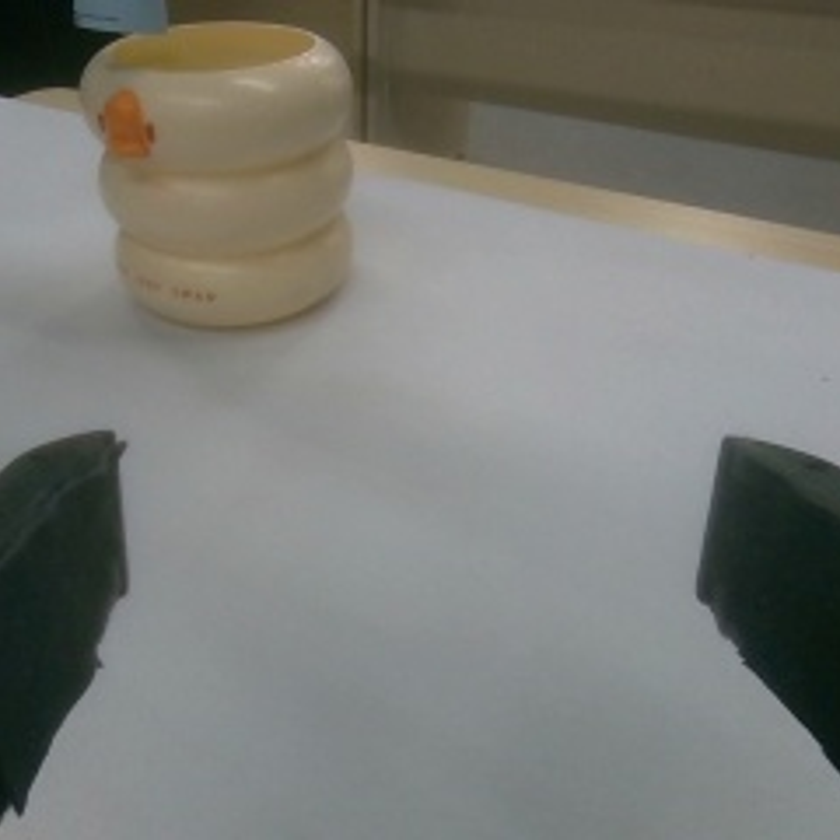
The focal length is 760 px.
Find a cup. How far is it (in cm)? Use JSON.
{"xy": [215, 99], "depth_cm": 25.6}
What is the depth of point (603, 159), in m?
1.969
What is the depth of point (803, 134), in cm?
147.6
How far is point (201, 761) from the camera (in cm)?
17.3
